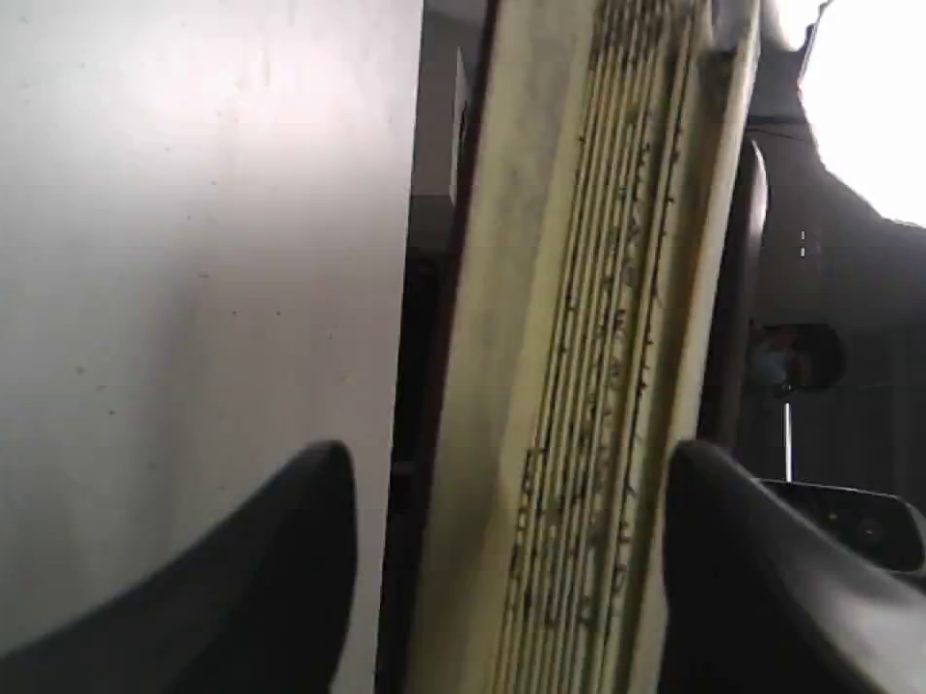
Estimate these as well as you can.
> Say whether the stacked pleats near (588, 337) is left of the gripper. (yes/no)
No
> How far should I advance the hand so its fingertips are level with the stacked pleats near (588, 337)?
About 1.7 in
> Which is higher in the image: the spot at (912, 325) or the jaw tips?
The spot at (912, 325)
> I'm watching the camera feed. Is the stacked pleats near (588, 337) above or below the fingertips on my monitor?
Above
